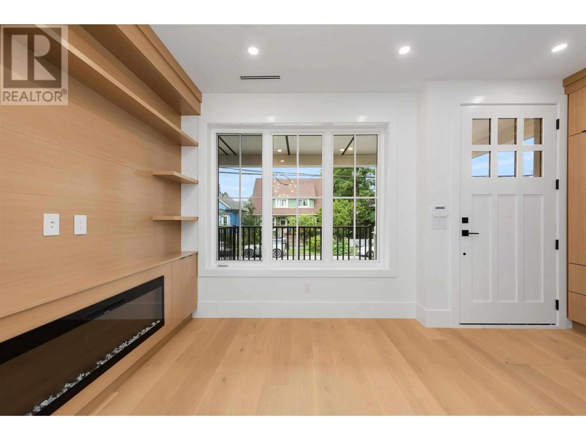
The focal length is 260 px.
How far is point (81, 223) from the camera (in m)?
1.571
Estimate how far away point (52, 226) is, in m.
1.379
